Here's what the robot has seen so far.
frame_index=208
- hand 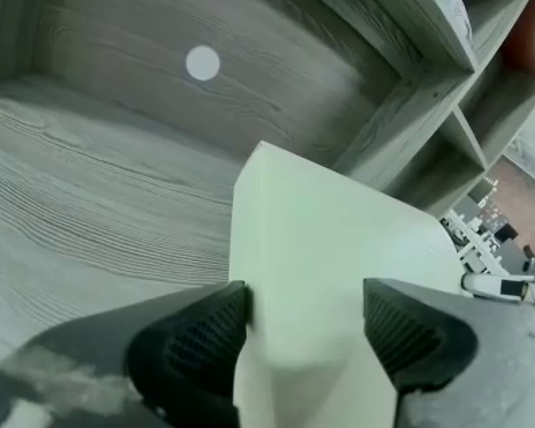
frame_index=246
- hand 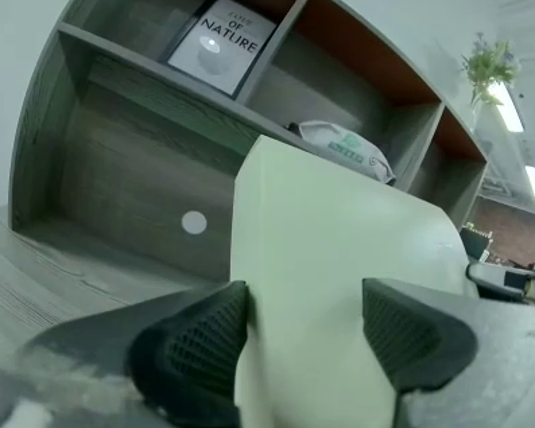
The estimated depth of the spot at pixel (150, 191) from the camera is 375 millimetres.
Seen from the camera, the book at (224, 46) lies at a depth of 274 millimetres.
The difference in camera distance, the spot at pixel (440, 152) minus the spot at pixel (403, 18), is 147 millimetres.
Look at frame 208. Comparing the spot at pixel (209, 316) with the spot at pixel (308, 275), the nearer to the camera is the spot at pixel (209, 316).
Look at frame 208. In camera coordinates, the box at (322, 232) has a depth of 104 millimetres.
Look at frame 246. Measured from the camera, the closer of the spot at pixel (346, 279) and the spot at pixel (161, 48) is the spot at pixel (346, 279).
